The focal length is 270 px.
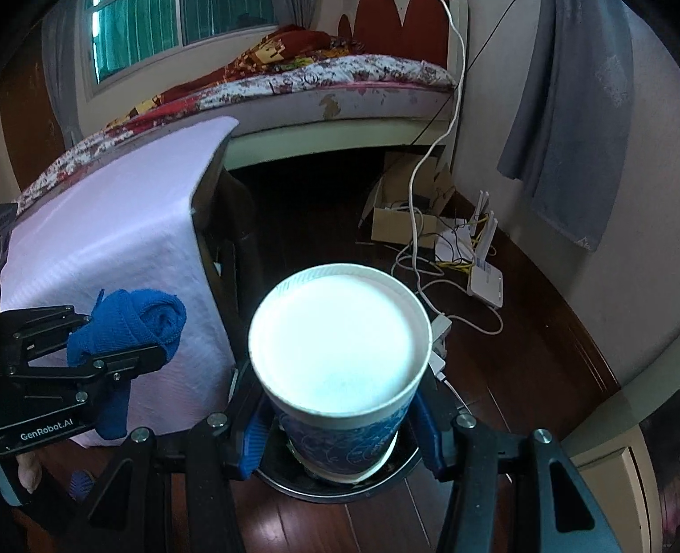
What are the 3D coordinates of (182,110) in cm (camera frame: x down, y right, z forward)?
(-45.7, -42.1, 54.6)

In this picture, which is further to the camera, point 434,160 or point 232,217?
point 434,160

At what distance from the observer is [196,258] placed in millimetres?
222

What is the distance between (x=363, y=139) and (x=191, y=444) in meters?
0.877

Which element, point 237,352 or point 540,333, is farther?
point 540,333

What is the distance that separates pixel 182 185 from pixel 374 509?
55.4 centimetres

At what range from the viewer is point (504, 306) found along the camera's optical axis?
2.170 feet

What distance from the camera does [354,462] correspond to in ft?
0.298

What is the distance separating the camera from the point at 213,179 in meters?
0.287

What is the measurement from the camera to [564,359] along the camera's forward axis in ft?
1.708

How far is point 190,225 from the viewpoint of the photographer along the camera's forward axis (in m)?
0.203

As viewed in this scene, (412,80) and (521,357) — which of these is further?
(412,80)

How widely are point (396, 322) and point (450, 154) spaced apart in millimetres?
1005

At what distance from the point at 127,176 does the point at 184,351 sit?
0.309 metres

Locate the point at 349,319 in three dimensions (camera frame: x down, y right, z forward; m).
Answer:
(0.013, 0.003, 0.084)

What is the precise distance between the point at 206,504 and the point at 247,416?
0.036m

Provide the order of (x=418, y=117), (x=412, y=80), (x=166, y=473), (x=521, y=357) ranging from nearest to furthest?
(x=166, y=473), (x=521, y=357), (x=412, y=80), (x=418, y=117)

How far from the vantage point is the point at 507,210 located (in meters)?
0.734

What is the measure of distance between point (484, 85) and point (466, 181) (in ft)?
1.238

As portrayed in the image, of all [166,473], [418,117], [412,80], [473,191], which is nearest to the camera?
[166,473]

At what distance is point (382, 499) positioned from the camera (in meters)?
0.360

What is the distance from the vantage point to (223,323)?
28.6 cm

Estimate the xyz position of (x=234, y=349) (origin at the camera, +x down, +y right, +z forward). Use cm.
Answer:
(9.4, -13.8, 32.8)
